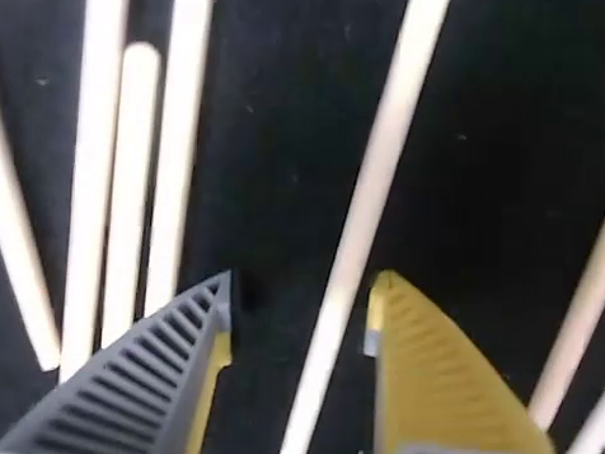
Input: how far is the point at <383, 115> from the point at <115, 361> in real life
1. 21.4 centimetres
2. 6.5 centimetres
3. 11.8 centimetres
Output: 2. 6.5 centimetres
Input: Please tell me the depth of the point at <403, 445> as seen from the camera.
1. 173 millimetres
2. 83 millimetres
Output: 2. 83 millimetres
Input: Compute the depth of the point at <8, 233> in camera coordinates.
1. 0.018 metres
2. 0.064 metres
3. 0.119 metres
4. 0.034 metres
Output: 3. 0.119 metres
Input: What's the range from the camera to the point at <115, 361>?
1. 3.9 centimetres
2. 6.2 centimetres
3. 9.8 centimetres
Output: 3. 9.8 centimetres
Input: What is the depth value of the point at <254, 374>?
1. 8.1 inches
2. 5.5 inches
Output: 2. 5.5 inches
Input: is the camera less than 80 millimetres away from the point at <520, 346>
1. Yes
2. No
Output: 2. No
